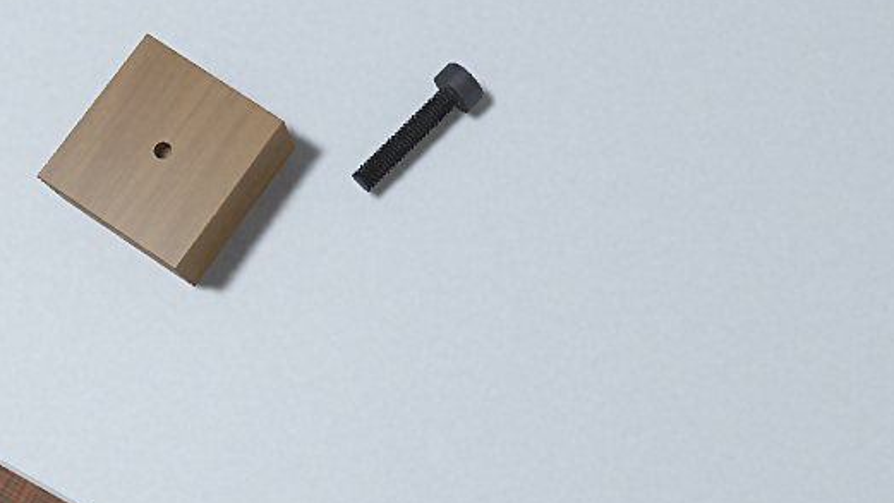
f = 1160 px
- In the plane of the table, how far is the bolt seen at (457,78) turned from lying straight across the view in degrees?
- 46 deg
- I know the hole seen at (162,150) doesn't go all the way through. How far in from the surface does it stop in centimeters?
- 0.7 cm
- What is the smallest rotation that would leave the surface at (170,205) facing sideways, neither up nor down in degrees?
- 90 deg
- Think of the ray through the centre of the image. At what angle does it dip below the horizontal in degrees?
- 78 deg
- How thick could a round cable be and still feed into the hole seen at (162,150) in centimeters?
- 0.7 cm
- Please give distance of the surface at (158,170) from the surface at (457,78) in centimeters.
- 11.7 cm
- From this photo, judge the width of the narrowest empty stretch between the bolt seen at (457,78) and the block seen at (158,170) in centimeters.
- 2.7 cm
